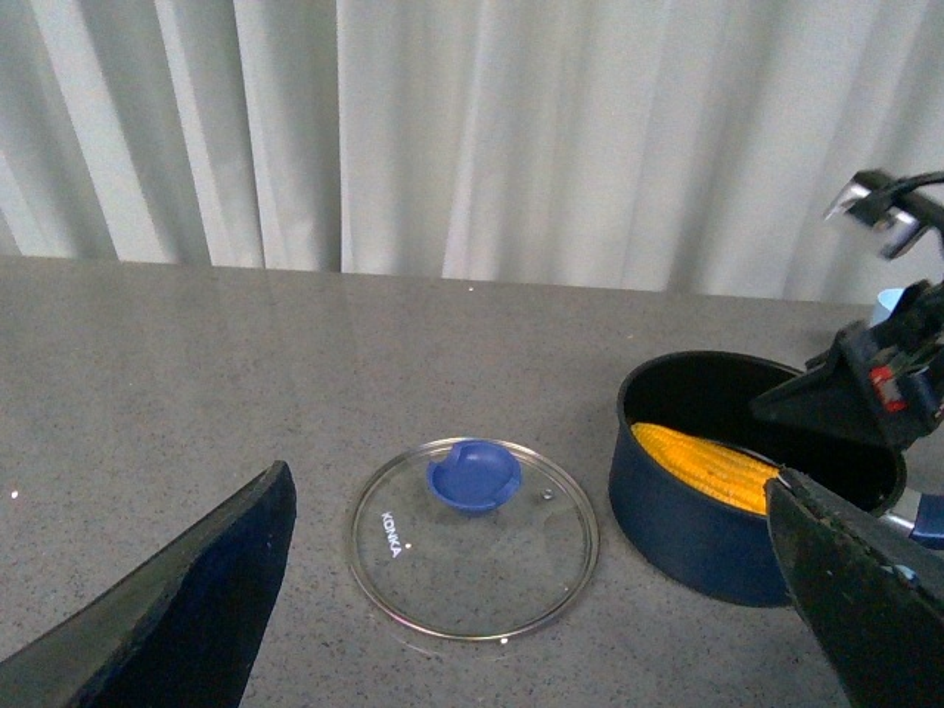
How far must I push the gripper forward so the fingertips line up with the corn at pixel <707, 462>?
Roughly 22.6 centimetres.
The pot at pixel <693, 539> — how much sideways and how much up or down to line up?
The move is 12.2 centimetres right and 19.1 centimetres down.
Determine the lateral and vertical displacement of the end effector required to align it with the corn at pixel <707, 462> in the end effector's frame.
The in-plane displacement from the gripper axis to the corn at pixel <707, 462> amounts to 14.8 centimetres right and 18.2 centimetres down.
